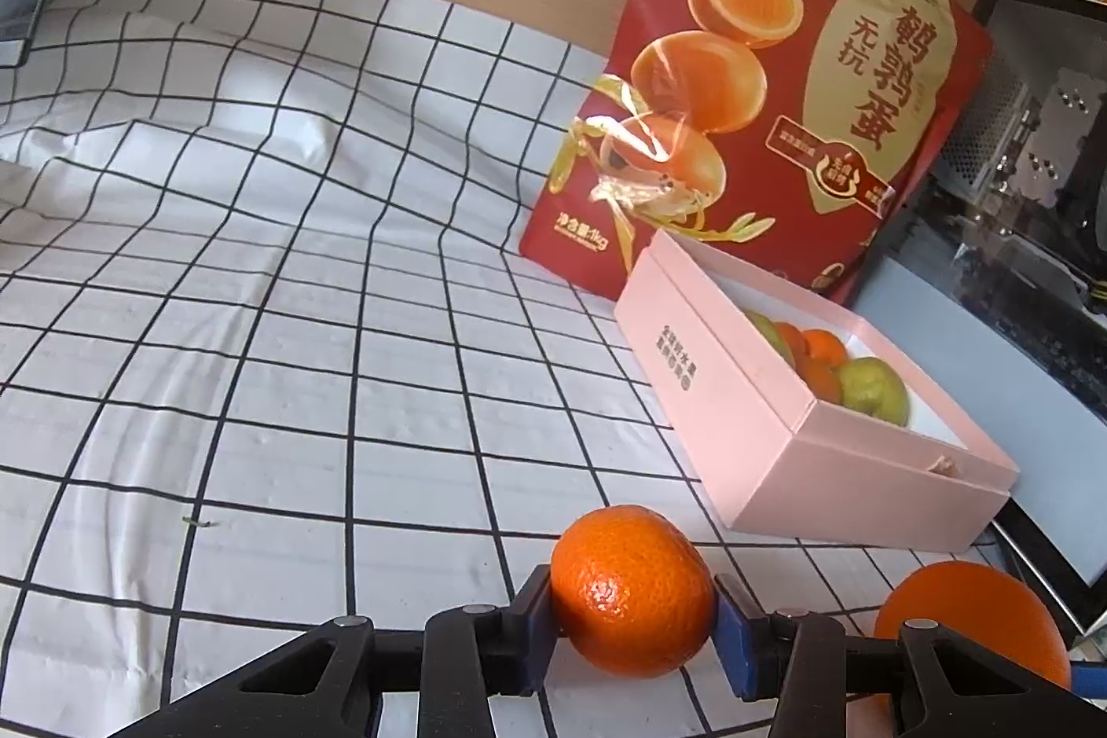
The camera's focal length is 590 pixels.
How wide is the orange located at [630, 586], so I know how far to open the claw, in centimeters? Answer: 4 cm
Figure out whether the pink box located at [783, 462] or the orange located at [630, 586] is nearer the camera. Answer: The orange
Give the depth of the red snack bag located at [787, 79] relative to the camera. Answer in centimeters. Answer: 33 cm
